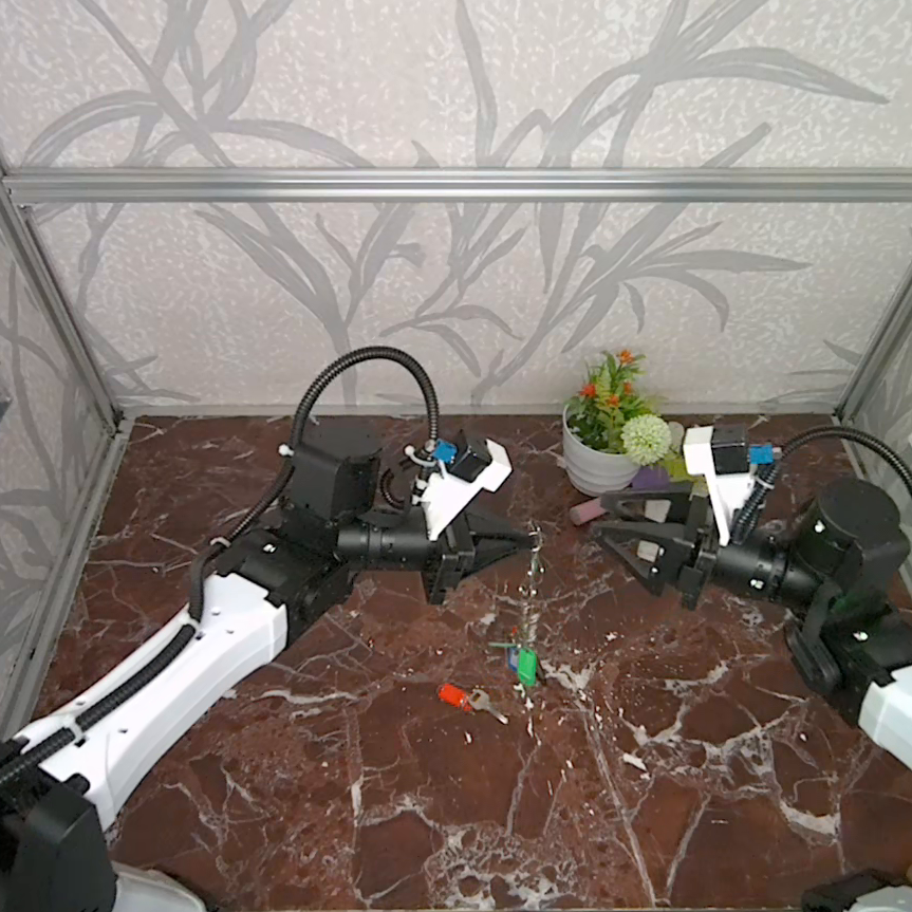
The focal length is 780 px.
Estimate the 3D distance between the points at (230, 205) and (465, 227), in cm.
30.8
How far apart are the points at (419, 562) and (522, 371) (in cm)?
63.6
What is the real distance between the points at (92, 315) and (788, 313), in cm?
102.7
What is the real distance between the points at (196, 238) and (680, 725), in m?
0.879
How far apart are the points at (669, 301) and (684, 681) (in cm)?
54.4
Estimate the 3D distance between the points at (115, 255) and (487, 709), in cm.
77.9
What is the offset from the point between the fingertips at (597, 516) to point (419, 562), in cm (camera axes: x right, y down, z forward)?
-15.6, 3.9, -1.7
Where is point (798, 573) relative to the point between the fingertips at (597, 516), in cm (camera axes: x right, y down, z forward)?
14.8, 4.3, -6.3
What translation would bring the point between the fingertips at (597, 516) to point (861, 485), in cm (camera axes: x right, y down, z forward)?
17.8, -2.8, -10.3
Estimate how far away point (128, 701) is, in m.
0.469
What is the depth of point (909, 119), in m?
0.936
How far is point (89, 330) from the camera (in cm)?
115.1
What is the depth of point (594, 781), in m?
0.869
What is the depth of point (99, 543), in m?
1.087
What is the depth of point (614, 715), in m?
0.921
